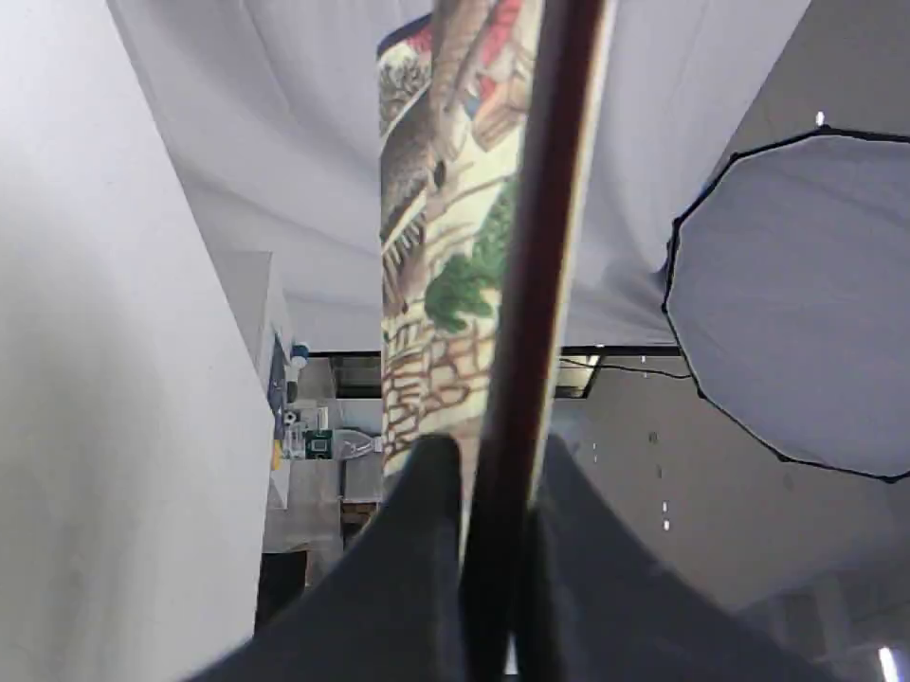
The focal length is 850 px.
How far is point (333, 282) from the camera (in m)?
1.93
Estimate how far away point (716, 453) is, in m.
4.87
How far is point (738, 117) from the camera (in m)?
1.72
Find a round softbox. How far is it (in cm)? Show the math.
Position in the image: (856, 306)
Edge pixels: (842, 469), (880, 134)
Size in pixels = √((880 - 842)² + (469 - 134)²) = 337 px
Real size ≈ 79.2 cm
Depth = focal length · real size / size in pixels = 850 · 79.2 / 337 = 199.8 cm
